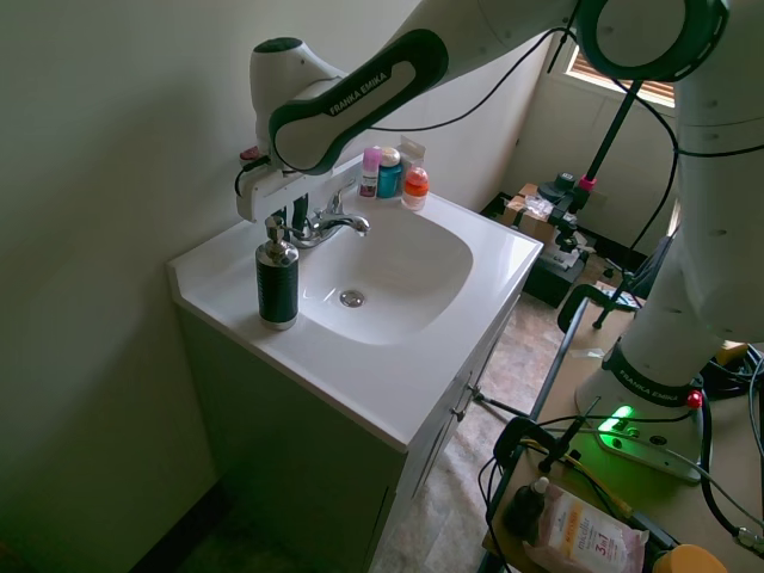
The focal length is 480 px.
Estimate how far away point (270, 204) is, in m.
0.783
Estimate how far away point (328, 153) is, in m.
0.607
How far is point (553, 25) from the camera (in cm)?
51.7
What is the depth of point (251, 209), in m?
0.754
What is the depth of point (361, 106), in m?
0.564
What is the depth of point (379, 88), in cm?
54.7
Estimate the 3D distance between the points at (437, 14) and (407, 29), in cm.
3.5
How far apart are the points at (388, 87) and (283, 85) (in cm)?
19.1
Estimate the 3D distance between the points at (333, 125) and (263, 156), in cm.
20.4
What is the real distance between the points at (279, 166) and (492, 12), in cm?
38.3
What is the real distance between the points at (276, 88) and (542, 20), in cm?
35.4
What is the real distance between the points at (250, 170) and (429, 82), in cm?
32.2
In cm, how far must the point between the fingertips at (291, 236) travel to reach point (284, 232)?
3.5
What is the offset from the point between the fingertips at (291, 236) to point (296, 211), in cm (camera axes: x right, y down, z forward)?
1.6, -4.2, -3.9
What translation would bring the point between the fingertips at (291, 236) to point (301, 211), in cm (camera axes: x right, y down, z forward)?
2.4, -4.2, -3.5
